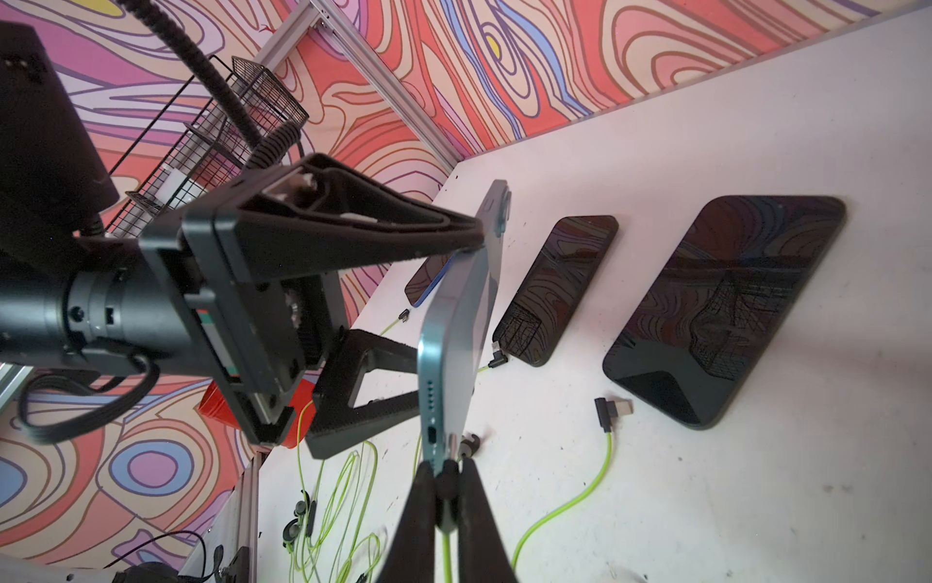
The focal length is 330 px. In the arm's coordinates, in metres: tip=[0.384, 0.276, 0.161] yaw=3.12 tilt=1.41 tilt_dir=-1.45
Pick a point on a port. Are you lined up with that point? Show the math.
Port: pixel (430, 433)
Where the gripper would land if it went straight down: (452, 477)
Gap right in the image ~ 0.003 m
Gap up in the image ~ 0.006 m
Image right, in the arm's axes = (cos(yaw), sin(yaw)) = (cos(3.12), sin(3.12)) = (-1.000, 0.022)
Image up, in the arm's axes = (-sin(yaw), cos(yaw)) = (-0.022, -1.000)
Move = gap right * image right + gap up * image up = 0.003 * (-1.000, 0.022) + 0.006 * (-0.022, -1.000) = (-0.003, -0.006) m
Target = tip + move = (0.384, 0.276) + (-0.003, -0.006) = (0.381, 0.270) m
Distance to move = sqrt((-0.003)**2 + (-0.006)**2) = 0.007 m
Lined up (within 0.02 m)? 0.007 < 0.02, so yes
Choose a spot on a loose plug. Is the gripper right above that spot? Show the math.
Loose plug: pixel (607, 411)
Where the gripper would land if it went straight down: (452, 477)
Gap right in the image ~ 0.016 m
Gap up in the image ~ 0.080 m
Image right, in the arm's axes = (cos(yaw), sin(yaw)) = (cos(3.12), sin(3.12)) = (-1.000, 0.022)
Image up, in the arm's axes = (-sin(yaw), cos(yaw)) = (-0.022, -1.000)
Move = gap right * image right + gap up * image up = 0.016 * (-1.000, 0.022) + 0.080 * (-0.022, -1.000) = (-0.018, -0.080) m
Target = tip + move = (0.384, 0.276) + (-0.018, -0.080) = (0.366, 0.196) m
Distance to move = sqrt((-0.018)**2 + (-0.080)**2) = 0.082 m
Lined up (within 0.02 m)? 0.082 >= 0.02, so no
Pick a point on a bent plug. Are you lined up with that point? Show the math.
Bent plug: pixel (496, 358)
Where the gripper would land if it went straight down: (452, 477)
Gap right in the image ~ -0.064 m (measured in the arm's xy plane; from this camera angle, the point appears right of the landing spot)
Gap up in the image ~ 0.166 m
Image right, in the arm's axes = (cos(yaw), sin(yaw)) = (cos(3.12), sin(3.12)) = (-1.000, 0.022)
Image up, in the arm's axes = (-sin(yaw), cos(yaw)) = (-0.022, -1.000)
Move = gap right * image right + gap up * image up = -0.064 * (-1.000, 0.022) + 0.166 * (-0.022, -1.000) = (0.060, -0.167) m
Target = tip + move = (0.384, 0.276) + (0.060, -0.167) = (0.444, 0.109) m
Distance to move = sqrt(0.060**2 + (-0.167)**2) = 0.177 m
Lined up (within 0.02 m)? 0.177 >= 0.02, so no
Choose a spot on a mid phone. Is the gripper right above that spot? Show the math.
Mid phone: pixel (560, 287)
Where the gripper would land if it went straight down: (452, 477)
Gap right in the image ~ 0.017 m
Gap up in the image ~ 0.198 m
Image right, in the arm's axes = (cos(yaw), sin(yaw)) = (cos(3.12), sin(3.12)) = (-1.000, 0.022)
Image up, in the arm's axes = (-sin(yaw), cos(yaw)) = (-0.022, -1.000)
Move = gap right * image right + gap up * image up = 0.017 * (-1.000, 0.022) + 0.198 * (-0.022, -1.000) = (-0.021, -0.198) m
Target = tip + move = (0.384, 0.276) + (-0.021, -0.198) = (0.363, 0.078) m
Distance to move = sqrt((-0.021)**2 + (-0.198)**2) = 0.199 m
Lined up (within 0.02 m)? 0.199 >= 0.02, so no
